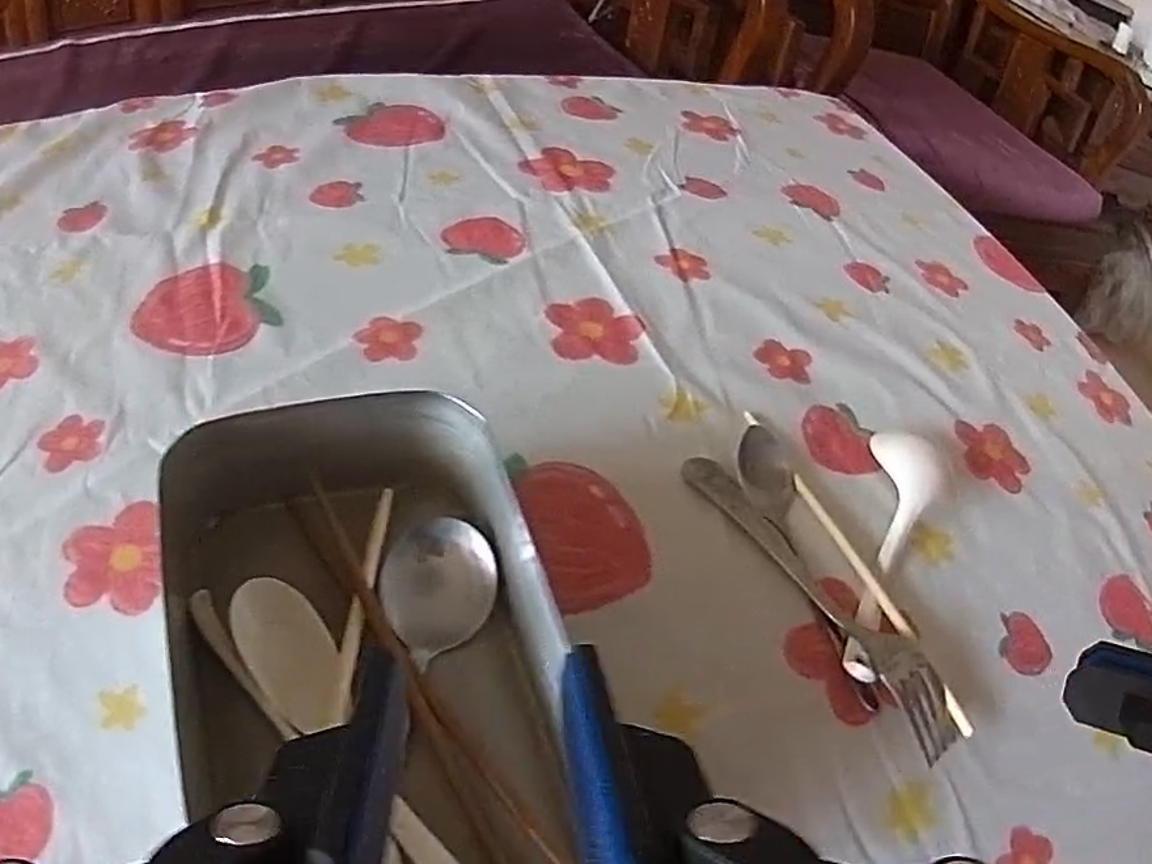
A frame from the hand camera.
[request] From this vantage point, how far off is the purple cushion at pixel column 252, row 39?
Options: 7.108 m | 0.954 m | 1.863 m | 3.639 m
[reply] 0.954 m
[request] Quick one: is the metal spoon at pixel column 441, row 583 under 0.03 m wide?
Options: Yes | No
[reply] No
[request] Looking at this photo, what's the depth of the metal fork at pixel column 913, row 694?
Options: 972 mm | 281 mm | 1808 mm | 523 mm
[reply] 281 mm
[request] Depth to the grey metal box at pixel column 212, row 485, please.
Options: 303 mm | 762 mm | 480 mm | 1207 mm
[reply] 303 mm
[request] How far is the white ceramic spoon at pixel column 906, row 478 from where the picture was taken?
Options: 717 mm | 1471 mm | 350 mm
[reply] 350 mm
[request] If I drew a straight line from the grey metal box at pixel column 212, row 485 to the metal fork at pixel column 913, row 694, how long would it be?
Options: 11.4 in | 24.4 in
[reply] 11.4 in
